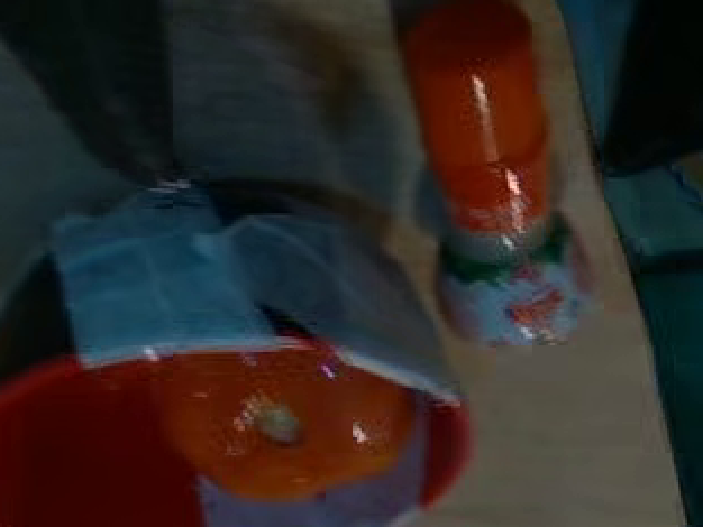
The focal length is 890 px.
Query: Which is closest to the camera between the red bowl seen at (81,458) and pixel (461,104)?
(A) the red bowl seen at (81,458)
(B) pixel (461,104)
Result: B
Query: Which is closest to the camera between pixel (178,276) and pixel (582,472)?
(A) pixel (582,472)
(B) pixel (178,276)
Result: B
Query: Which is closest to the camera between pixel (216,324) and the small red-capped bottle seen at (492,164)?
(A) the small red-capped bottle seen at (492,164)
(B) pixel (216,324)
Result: B
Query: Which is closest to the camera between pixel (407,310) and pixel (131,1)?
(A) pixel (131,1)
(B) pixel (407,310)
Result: A
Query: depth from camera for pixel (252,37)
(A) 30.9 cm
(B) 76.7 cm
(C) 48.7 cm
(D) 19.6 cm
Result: D
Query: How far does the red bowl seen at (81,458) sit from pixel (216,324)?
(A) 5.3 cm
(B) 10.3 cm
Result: B
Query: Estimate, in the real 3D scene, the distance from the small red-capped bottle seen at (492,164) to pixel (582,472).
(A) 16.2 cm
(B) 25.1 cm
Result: B
